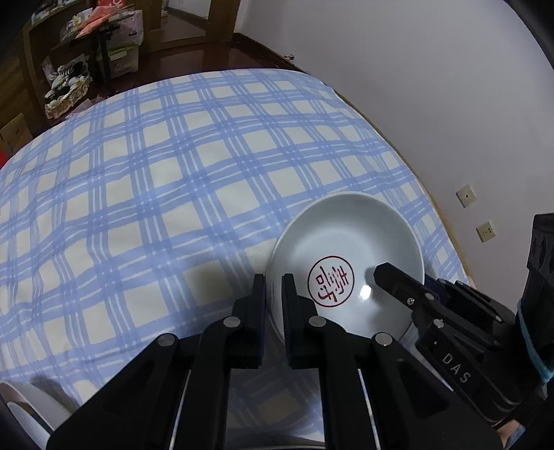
Looking through the camera, the blue checked tablecloth located at (156, 180) is about 7 inches away.
The scene depth at the white wall located at (416, 87) is 25 inches.
The direct distance between the white bowl located at (346, 242) and the white wall located at (416, 87) works out to 39 inches.
The distance from the surface at (325, 302) to the blue checked tablecloth located at (156, 180) is 7 inches.
The picture puts the white bowl located at (346, 242) at a depth of 6 inches.
